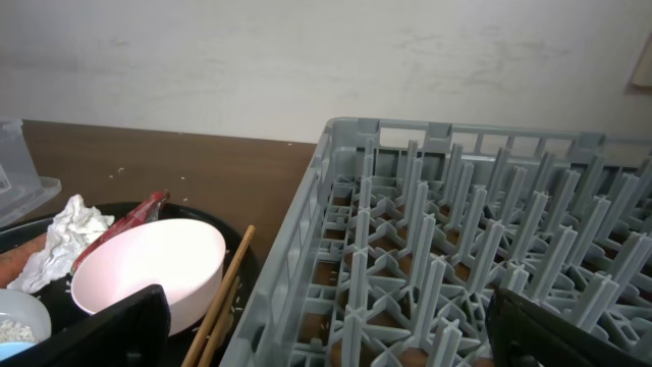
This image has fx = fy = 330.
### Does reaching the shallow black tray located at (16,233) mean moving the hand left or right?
left

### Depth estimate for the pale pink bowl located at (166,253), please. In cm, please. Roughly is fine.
I'd say 33 centimeters.

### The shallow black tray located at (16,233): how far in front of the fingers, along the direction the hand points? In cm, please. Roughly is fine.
24 centimeters more.

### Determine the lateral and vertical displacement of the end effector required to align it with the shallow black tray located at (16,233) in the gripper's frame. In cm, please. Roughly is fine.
You'd move 35 centimeters left and 14 centimeters down.

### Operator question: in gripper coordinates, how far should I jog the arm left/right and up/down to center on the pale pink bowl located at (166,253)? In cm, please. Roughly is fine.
Move the gripper 16 centimeters left and 13 centimeters down.

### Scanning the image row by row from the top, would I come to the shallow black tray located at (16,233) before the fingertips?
Yes.

